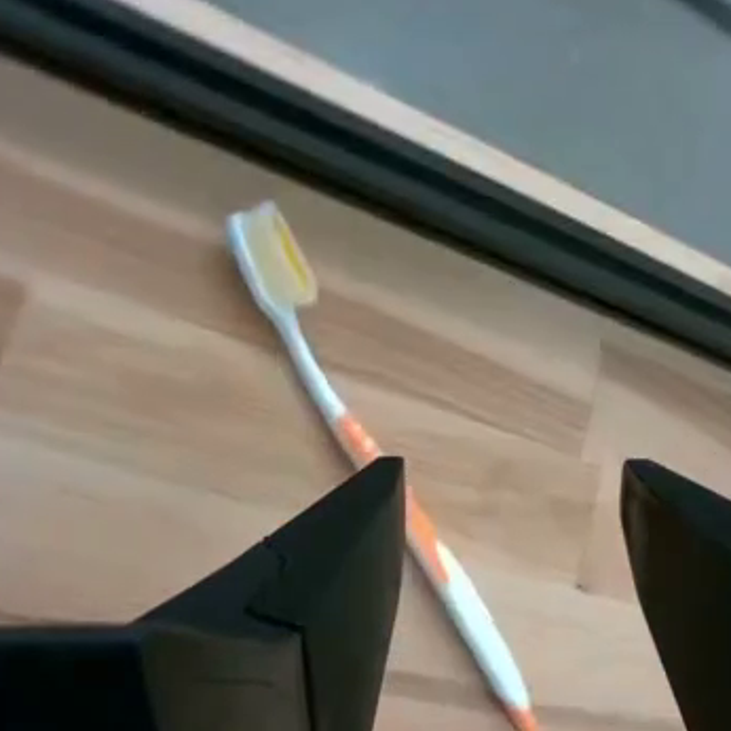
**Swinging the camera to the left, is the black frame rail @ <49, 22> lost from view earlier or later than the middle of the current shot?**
later

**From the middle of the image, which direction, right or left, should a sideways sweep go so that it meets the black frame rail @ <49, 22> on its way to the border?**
left

